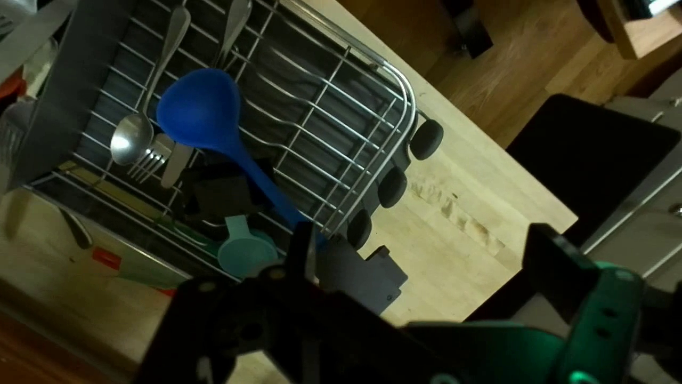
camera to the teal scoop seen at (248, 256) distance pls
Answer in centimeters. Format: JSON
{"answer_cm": 47.5}
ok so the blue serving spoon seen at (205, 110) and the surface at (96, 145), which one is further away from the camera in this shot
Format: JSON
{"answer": "surface at (96, 145)"}
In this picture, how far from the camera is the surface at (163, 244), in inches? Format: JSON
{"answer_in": 19.2}
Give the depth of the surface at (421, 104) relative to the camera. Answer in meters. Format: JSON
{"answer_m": 0.493}
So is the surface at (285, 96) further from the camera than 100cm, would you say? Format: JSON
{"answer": false}
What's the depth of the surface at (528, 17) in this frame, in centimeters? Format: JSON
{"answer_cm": 125.4}
